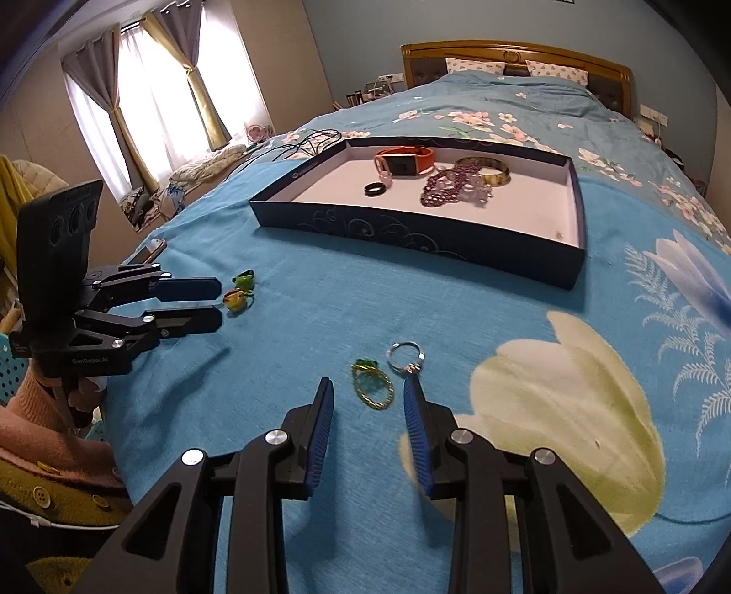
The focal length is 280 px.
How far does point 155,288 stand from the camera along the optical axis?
171 mm

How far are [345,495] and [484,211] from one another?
0.23 metres

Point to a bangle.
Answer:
(491, 168)

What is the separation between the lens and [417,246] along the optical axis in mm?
191

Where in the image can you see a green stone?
(373, 386)

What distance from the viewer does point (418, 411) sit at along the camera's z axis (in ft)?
0.31

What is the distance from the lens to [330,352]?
15.4 centimetres

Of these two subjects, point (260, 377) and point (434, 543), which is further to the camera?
point (260, 377)

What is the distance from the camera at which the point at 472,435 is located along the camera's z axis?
0.08 m

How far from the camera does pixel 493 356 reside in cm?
13.0

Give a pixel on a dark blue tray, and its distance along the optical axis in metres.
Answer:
(411,233), 0.184 metres

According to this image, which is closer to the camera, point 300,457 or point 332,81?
point 300,457

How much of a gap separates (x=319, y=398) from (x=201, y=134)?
9.169 ft

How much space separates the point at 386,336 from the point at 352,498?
0.09 m

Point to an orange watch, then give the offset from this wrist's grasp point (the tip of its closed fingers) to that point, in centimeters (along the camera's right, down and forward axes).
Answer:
(402, 162), offset (3.8, -20.3, 14.2)

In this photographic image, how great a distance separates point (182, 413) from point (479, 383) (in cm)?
17.8

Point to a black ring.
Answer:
[375,187]

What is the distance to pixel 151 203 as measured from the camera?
4.935 feet

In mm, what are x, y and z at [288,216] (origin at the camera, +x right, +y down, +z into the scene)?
(-73, -93, 243)

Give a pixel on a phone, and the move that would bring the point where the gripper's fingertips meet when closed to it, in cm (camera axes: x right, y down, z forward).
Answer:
(152, 249), offset (-33.0, -14.0, 20.1)

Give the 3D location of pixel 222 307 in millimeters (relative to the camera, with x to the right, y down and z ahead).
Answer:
(-115, -8, 203)

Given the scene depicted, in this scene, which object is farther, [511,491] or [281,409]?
[281,409]

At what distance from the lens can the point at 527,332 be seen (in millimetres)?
133
